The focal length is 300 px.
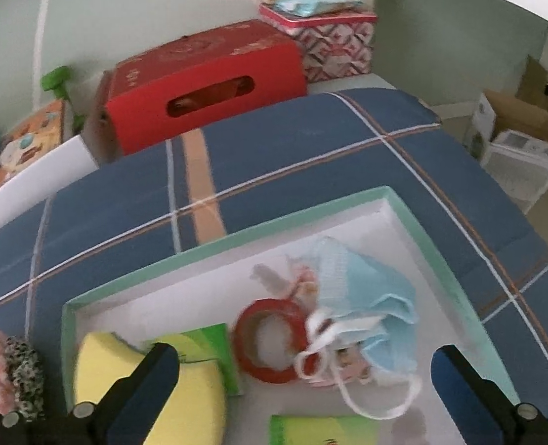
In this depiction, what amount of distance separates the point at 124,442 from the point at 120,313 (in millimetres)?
188

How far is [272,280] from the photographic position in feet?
0.742

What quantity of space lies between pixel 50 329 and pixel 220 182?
23.1cm

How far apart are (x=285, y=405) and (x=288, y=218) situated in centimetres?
13.3

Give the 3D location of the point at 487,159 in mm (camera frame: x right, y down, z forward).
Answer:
(396, -133, 463)

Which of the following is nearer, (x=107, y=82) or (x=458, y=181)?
(x=458, y=181)

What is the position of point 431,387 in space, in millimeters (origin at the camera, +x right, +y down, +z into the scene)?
(104, 109, 161)

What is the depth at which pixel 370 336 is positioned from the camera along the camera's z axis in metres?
0.136

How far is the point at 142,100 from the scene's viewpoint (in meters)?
0.422

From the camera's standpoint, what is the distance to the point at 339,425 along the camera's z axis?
0.140 metres

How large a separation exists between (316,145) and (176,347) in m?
0.244

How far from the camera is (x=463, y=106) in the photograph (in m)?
1.025

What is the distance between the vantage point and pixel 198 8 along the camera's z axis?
0.541 m

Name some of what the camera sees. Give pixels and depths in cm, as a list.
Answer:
- blue face mask (366, 299): 15.4 cm
- yellow sponge (179, 408): 12.9 cm
- shallow box (438, 274): 19.3 cm

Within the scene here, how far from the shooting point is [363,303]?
5.96 inches

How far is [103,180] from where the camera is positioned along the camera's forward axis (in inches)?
13.68

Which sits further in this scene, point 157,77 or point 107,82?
point 107,82

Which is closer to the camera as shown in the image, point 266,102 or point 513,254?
point 513,254
